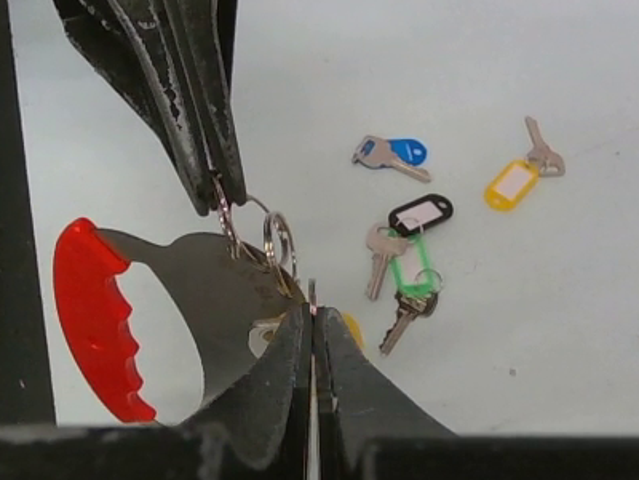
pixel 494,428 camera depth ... 33 cm
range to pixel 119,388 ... 21 cm
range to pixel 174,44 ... 14 cm
